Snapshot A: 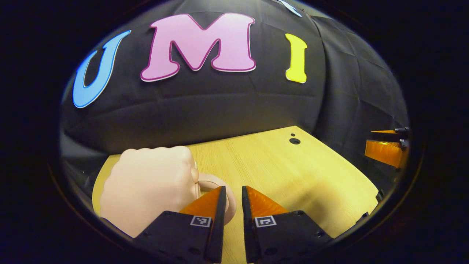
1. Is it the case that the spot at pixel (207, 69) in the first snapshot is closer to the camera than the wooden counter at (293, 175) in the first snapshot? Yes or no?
Yes
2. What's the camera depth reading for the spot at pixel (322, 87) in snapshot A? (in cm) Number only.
54.7
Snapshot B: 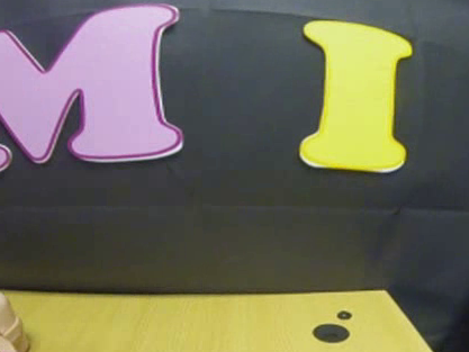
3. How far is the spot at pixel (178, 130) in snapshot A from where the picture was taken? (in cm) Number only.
40.5
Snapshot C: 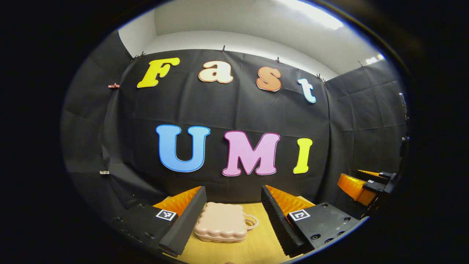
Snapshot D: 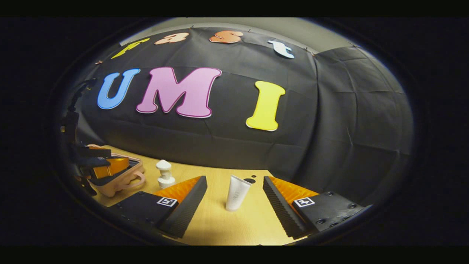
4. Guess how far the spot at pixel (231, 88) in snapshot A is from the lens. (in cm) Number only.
36.9
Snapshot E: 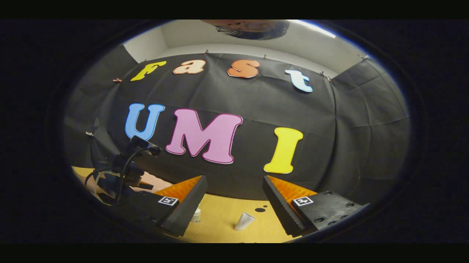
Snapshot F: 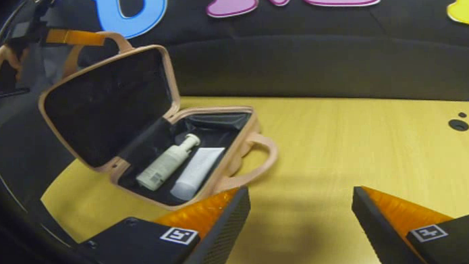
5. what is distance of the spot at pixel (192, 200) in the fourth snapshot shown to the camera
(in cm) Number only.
8.0
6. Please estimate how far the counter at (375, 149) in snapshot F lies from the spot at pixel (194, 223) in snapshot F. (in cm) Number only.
35.9
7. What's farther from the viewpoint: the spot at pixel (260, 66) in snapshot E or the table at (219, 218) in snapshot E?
spot at pixel (260, 66) in snapshot E
